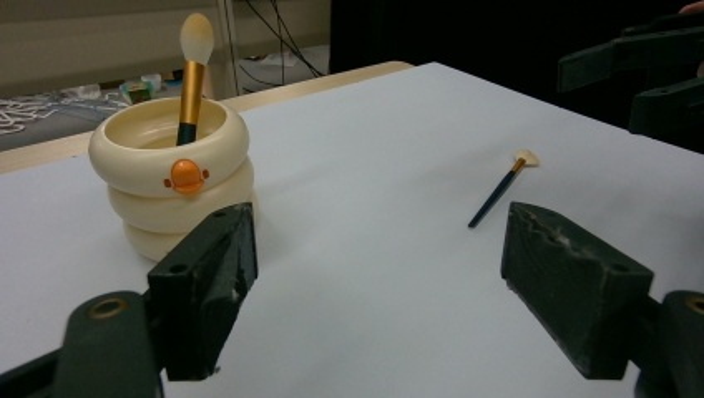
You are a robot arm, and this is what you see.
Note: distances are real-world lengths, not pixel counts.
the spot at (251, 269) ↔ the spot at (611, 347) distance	0.08 meters
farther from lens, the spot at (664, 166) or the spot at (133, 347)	the spot at (664, 166)
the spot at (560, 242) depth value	0.08 meters
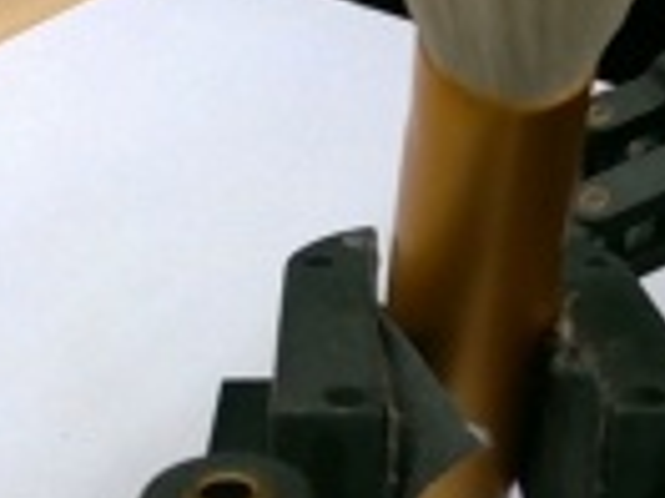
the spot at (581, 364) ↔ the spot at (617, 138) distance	0.12 meters
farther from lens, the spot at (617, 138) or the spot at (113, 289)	the spot at (113, 289)
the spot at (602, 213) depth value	0.18 meters
